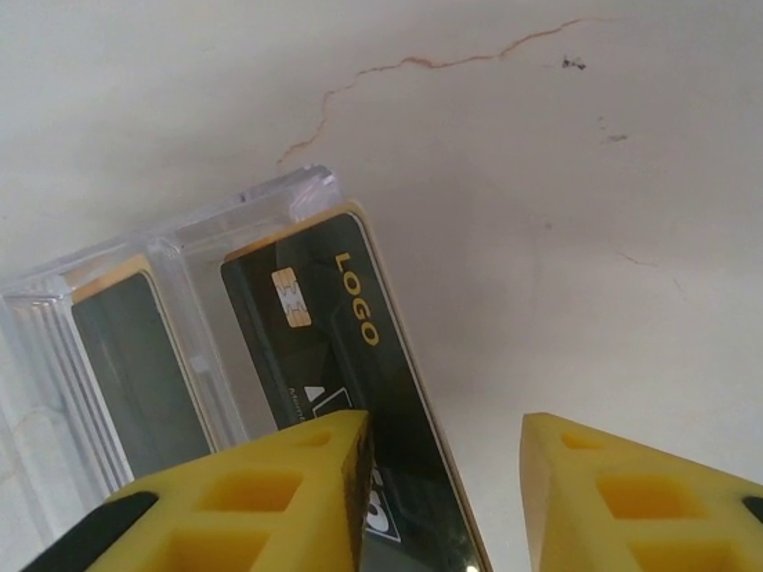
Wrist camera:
**If the gripper were moved 10cm forward, would its fingertips pass beyond the thin crack at 422,62?
1: No 2: Yes**
2

**Does going left move the gripper away from the black credit card at 306,288?
1: No 2: Yes**
1

**quick one: does the thin crack at 422,62 move right or left to get to the black credit card at 306,288?
1: left 2: right**
1

**Is the black credit card at 306,288 down or up from the thin crack at 422,62 as it appears in the image?
1: down 2: up**
1

